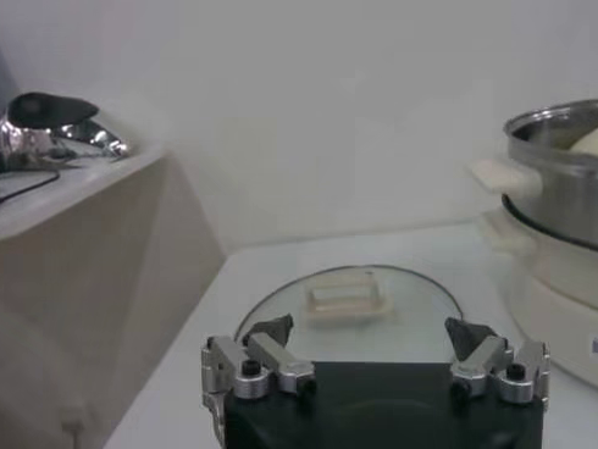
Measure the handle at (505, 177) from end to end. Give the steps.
True size ≈ 6.7 cm
Edge pixels: (470, 169), (541, 186)
Size in pixels = √((541 − 470)² + (186 − 169)²) = 73 px
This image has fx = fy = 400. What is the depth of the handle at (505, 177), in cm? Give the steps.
Depth = focal length × true size ÷ size in pixels = 400 × 6.7 ÷ 73 = 36.7 cm
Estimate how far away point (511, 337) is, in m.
0.437
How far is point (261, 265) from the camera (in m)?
0.677
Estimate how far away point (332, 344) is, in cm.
46.4
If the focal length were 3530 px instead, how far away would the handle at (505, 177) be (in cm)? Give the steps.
Depth = focal length × true size ÷ size in pixels = 3530 × 6.7 ÷ 73 = 324.0 cm
